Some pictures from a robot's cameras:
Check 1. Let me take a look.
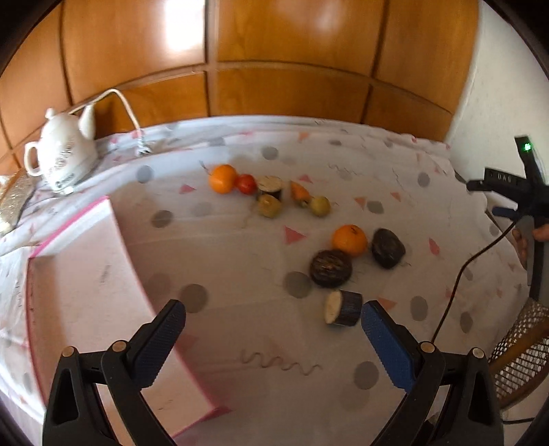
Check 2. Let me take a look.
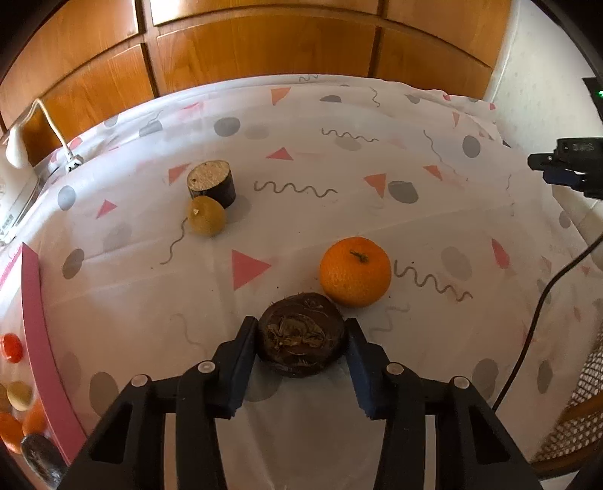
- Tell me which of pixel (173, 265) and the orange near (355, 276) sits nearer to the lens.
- Of pixel (173, 265) and the orange near (355, 276), the one in front from the camera's view is the orange near (355, 276).
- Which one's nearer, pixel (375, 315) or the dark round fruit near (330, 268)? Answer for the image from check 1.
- Between the dark round fruit near (330, 268) and pixel (375, 315), the nearer to the camera turns out to be pixel (375, 315).
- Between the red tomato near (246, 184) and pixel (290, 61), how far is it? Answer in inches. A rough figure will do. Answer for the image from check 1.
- From pixel (290, 61) to the red tomato near (246, 184) it is 13 inches.
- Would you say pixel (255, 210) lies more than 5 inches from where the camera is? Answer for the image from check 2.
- yep
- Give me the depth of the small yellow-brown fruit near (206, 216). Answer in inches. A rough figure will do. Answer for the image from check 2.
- The z-distance from the camera to the small yellow-brown fruit near (206, 216) is 6 inches.
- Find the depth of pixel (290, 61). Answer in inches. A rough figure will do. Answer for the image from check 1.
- The camera is separated from pixel (290, 61) by 13 inches.
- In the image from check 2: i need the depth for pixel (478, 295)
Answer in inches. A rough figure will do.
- The distance between the camera and pixel (478, 295) comes out to 5 inches.
